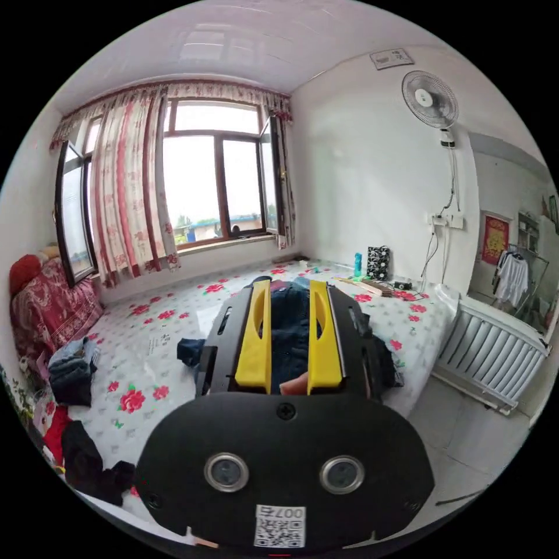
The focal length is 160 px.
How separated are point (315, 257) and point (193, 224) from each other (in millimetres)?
1775

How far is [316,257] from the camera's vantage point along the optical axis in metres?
2.36

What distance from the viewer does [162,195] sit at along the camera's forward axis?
1330 millimetres

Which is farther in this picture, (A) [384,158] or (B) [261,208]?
(B) [261,208]

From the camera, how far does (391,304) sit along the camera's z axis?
108.7cm

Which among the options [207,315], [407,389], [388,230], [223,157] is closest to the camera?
[407,389]

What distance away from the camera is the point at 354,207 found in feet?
5.42

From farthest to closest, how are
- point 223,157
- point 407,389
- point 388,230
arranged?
point 223,157
point 388,230
point 407,389

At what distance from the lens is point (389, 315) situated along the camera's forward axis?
975mm

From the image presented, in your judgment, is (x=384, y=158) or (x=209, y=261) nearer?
(x=384, y=158)

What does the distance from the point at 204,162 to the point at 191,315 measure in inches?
80.79

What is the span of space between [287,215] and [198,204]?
1232mm

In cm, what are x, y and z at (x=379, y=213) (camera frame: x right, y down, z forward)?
(106.1, -74.3, 145.2)

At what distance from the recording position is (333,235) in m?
2.02

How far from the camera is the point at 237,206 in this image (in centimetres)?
221.3

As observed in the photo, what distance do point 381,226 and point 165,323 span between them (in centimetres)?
220.0

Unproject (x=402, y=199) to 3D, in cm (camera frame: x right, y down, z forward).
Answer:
(120.5, -83.0, 120.8)

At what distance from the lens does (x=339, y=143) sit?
1465 mm

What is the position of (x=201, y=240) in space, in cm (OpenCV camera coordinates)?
(-103.2, -57.2, 197.0)

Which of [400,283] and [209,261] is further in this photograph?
[209,261]

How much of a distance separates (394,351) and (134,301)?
232.5 cm

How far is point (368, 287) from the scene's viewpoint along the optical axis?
1.35 m

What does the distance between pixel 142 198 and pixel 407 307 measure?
8.965 feet
